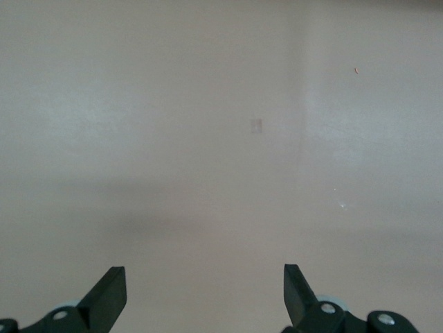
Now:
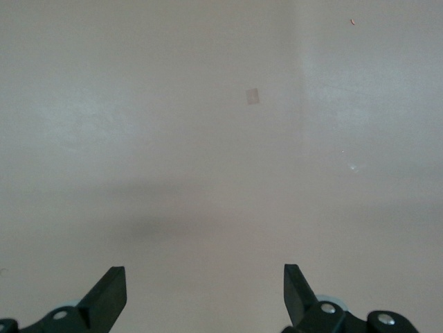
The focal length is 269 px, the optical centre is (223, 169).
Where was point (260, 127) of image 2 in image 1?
[260, 156]
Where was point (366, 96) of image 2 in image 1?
[362, 140]
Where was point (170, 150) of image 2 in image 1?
[170, 167]
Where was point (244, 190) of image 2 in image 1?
[237, 214]
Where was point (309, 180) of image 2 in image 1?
[300, 212]
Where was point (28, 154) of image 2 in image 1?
[26, 152]
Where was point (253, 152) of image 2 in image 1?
[250, 179]
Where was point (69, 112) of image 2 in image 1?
[74, 116]
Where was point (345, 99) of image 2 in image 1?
[342, 140]
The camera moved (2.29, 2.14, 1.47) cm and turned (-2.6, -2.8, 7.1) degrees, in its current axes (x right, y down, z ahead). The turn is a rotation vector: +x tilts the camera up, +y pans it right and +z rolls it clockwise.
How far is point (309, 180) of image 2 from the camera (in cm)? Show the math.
Same point in image 1: (300, 212)
Lens distortion: small
Corrected for the turn = (300, 212) rotated by (2.6, 2.8, -7.1) degrees = (318, 189)
Disparity in x = 318 - 309 = 9 px, too small to triangulate
Depth by eye ≈ 54.5 cm
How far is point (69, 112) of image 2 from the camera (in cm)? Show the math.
Same point in image 1: (74, 116)
Lens distortion: small
Corrected for the turn = (74, 116) rotated by (2.6, 2.8, -7.1) degrees = (84, 123)
Disparity in x = 84 - 69 = 15 px
Pixels from centre = 84 - 223 = -139 px
Depth = (focal length × move right - pixels from centre × move ahead) / disparity = (269 × 2.29 - (-139) × 1.47) / 15 = (616.01 - (-204.33)) / 15 = 820.34 / 15 = 54.7 cm
